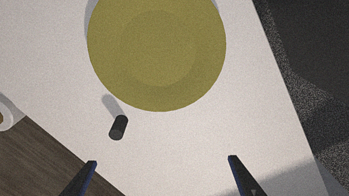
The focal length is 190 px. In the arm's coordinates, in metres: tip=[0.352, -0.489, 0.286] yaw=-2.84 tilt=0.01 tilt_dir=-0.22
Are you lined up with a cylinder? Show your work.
Cylinder: at (118, 127)
Going straight down, the gripper lands at: (167, 62)
Error right in the picture ≈ -0.104 m
Error up in the picture ≈ -0.118 m
Picture right, in the arm's axes = (cos(yaw), sin(yaw)) = (cos(-2.84), sin(-2.84)) = (-0.955, -0.297)
Picture up, in the arm's axes = (-sin(yaw), cos(yaw)) = (0.297, -0.955)
Move = error right × picture right + error up × picture up = -0.104 × (-0.955, -0.297) + (-0.118) × (0.297, -0.955) = (0.064, 0.144) m
Target = tip + move = (0.352, -0.489) + (0.064, 0.144) = (0.416, -0.345) m
Length of the move = √(0.064² + 0.144²) = 0.158 m
Lined up (within 0.02 m)? 0.158 ≥ 0.02, so no
